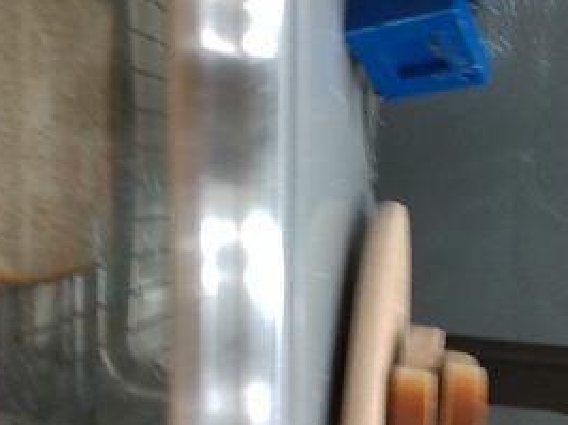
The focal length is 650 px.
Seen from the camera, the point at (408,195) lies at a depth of 0.490m.
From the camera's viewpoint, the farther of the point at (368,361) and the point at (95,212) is the point at (95,212).
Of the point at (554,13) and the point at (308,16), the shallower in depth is the point at (308,16).
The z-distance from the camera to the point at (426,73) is 0.240m.
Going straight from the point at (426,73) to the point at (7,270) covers 0.159m.
